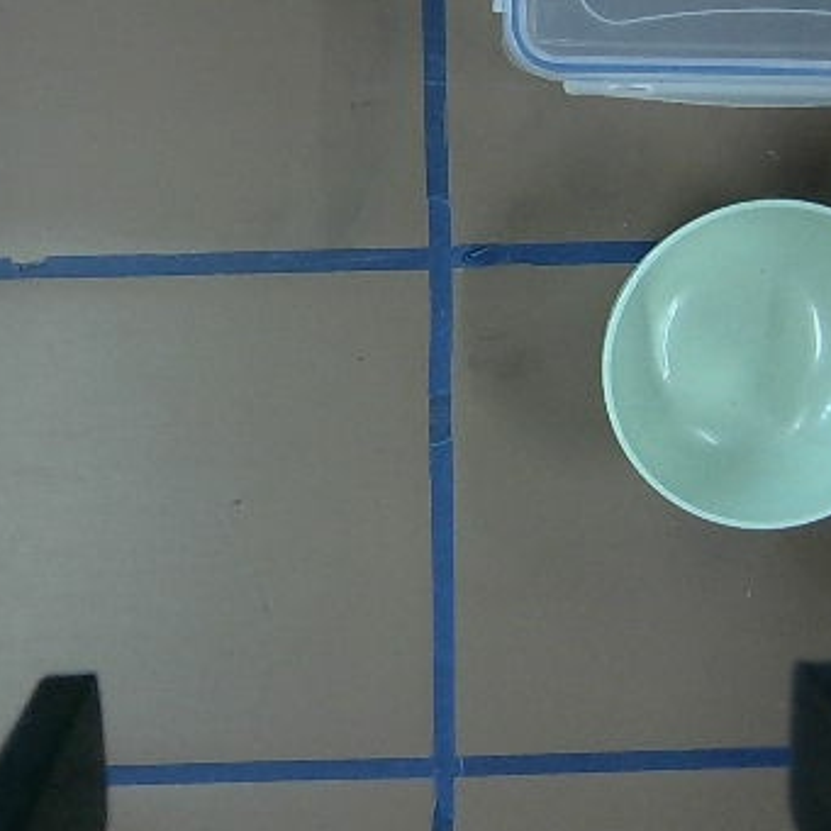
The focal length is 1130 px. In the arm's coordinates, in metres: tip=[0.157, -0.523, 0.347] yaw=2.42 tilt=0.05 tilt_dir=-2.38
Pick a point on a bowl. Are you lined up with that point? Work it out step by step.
Bowl: pixel (771, 335)
Going straight down, the gripper lands at: (383, 380)
Error right in the image ≈ 0.174 m
Error up in the image ≈ 0.019 m
Image right, in the arm's axes = (cos(yaw), sin(yaw)) = (cos(2.42), sin(2.42)) = (-0.751, 0.661)
Image up, in the arm's axes = (-sin(yaw), cos(yaw)) = (-0.661, -0.751)
Move = error right * image right + error up * image up = 0.174 * (-0.751, 0.661) + 0.019 * (-0.661, -0.751) = (-0.143, 0.101) m
Goal = tip + move = (0.157, -0.523) + (-0.143, 0.101) = (0.014, -0.422) m
Length of the move = sqrt((-0.143)^2 + 0.101^2) = 0.175 m
Lined up (within 0.02 m)? 0.175 >= 0.02, so no
